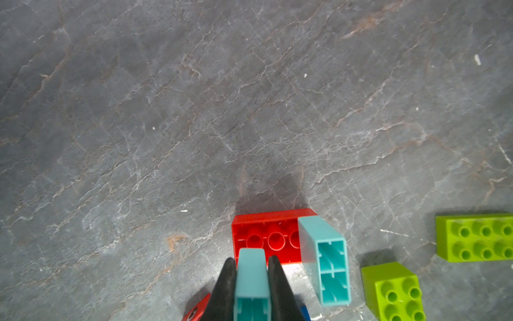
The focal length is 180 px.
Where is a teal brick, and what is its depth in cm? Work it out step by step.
Position in the image: (252, 281)
Edges: (235, 284), (269, 284)
Apparent size = 269 − 235 = 34 px
Actual size ≈ 1.3 cm
Distance from the camera = focal length × actual size ÷ apparent size = 180 × 1.3 ÷ 34 = 6.9 cm
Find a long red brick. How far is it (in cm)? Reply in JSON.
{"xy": [266, 236], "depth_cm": 13.2}
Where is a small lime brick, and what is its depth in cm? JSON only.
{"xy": [394, 291], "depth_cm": 12.9}
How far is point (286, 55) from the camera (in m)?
0.153
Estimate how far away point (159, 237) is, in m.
0.155
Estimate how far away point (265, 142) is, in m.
0.153
